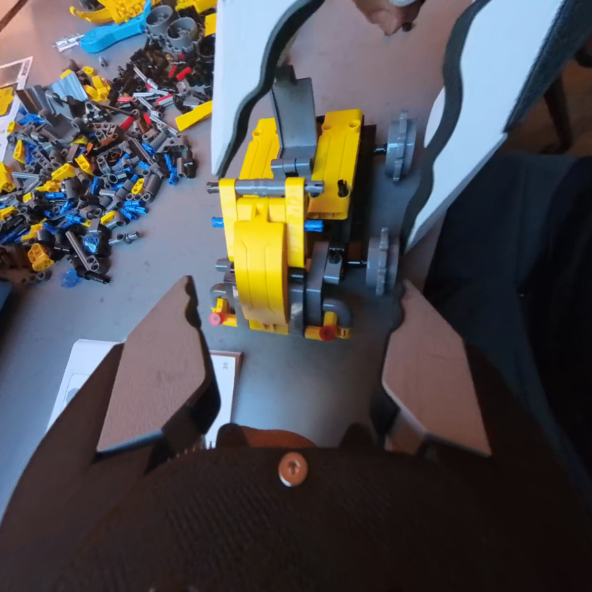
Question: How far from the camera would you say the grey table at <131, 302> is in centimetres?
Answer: 18.3

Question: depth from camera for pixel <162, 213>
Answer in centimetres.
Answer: 20.1

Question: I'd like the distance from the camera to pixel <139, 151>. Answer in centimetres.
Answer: 21.8

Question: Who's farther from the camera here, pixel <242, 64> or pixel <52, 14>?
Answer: pixel <52, 14>

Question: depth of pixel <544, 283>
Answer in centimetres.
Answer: 22.1

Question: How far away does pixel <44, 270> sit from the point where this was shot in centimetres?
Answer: 20.1

